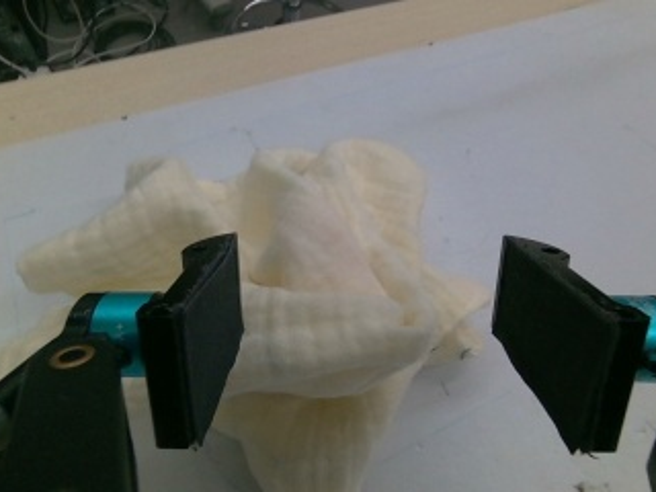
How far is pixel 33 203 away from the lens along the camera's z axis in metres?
0.207

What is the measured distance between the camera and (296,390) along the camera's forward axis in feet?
0.358

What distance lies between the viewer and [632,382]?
0.071 metres

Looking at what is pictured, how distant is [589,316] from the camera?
0.074 metres

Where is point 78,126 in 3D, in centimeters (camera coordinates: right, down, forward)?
(-14.2, -6.8, 25.2)

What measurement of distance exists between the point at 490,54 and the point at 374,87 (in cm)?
9.1

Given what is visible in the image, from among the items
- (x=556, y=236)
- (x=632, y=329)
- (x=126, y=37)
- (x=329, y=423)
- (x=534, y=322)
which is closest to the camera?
(x=632, y=329)

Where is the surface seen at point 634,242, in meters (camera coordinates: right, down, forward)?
(0.154, -0.002, 0.222)

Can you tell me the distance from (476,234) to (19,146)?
234mm

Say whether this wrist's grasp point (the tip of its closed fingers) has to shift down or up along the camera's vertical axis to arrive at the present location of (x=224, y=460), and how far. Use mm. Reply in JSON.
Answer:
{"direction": "down", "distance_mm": 68}

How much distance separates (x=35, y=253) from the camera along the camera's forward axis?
142 mm

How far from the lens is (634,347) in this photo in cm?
6.9

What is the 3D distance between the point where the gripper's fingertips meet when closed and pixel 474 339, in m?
0.094

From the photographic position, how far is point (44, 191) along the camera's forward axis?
21.1 cm

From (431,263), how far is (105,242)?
0.445ft

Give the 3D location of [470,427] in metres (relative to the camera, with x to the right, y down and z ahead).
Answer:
(0.054, 0.069, 0.169)

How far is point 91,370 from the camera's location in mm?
63

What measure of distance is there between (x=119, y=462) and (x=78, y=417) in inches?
0.40

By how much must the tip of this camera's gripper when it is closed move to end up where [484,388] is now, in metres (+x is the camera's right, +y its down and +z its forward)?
(0.054, 0.049, 0.064)

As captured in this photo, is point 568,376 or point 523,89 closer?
point 568,376

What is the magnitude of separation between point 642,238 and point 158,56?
30.3 centimetres

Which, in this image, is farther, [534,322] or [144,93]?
[144,93]

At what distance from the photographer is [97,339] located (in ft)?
0.229

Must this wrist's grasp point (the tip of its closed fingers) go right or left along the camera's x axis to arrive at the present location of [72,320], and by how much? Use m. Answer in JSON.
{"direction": "left", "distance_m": 0.054}

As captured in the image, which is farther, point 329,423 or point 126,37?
point 126,37

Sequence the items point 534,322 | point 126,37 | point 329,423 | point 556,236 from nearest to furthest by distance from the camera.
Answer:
point 534,322
point 329,423
point 556,236
point 126,37

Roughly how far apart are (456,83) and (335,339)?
0.232 metres
